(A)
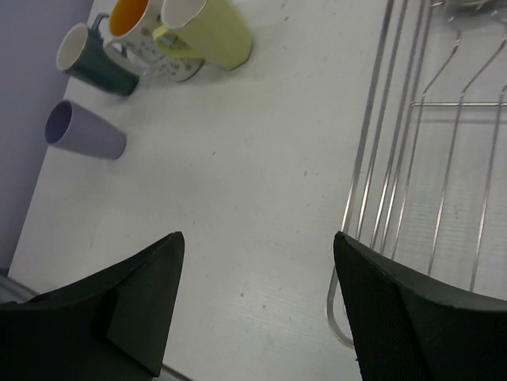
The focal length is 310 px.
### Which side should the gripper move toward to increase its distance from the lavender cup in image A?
right

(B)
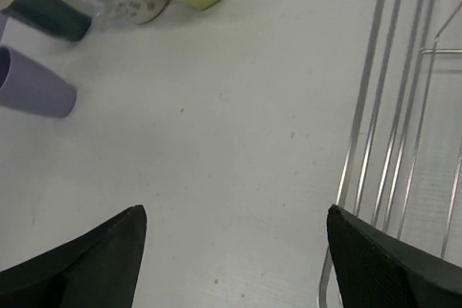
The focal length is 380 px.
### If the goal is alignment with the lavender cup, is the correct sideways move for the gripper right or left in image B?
left

